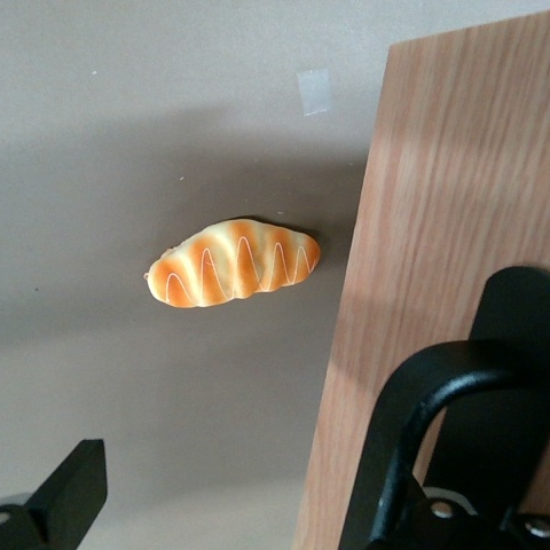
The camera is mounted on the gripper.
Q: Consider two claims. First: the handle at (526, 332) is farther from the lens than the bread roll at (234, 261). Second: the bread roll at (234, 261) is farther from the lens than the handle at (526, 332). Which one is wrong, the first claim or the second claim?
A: the first claim
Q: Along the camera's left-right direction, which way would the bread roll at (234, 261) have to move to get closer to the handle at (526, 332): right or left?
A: right
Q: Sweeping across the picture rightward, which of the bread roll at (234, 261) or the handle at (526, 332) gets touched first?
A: the bread roll
